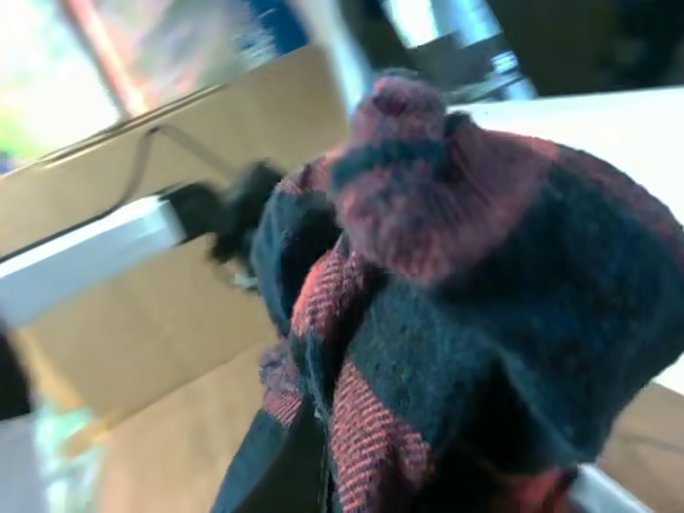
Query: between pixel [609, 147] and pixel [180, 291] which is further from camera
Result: Pixel [180, 291]
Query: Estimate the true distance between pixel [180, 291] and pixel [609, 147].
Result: 88.8 cm
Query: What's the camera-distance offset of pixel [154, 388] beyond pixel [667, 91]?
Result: 65.1 cm
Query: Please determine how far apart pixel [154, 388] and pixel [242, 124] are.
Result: 62.9 cm
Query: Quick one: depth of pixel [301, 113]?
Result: 102.0 cm
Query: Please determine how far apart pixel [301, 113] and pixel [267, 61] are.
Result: 12.5 cm
